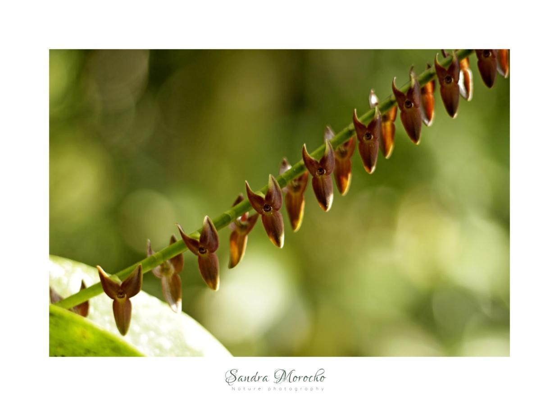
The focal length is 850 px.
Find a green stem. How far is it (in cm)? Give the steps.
Position in the image: (246, 203)
Edges: (61, 306), (472, 49)
Size in pixels = sqrt((472 - 61)**2 + (306 - 49)**2) = 485 px
Real size ~ 6.2 cm
Depth = focal length * real size / size in pixels = 850 * 6.2 / 485 = 10.9 cm
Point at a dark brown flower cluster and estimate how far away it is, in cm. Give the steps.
Position in the image: (321, 177)
Edges: (116, 311), (506, 49)
Size in pixels = sqrt((506 - 116)**2 + (311 - 49)**2) = 470 px
Real size ~ 6.3 cm
Depth = focal length * real size / size in pixels = 850 * 6.3 / 470 = 11.4 cm
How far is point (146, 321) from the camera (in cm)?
14.0
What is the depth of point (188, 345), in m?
0.140
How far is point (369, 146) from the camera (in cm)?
11.0
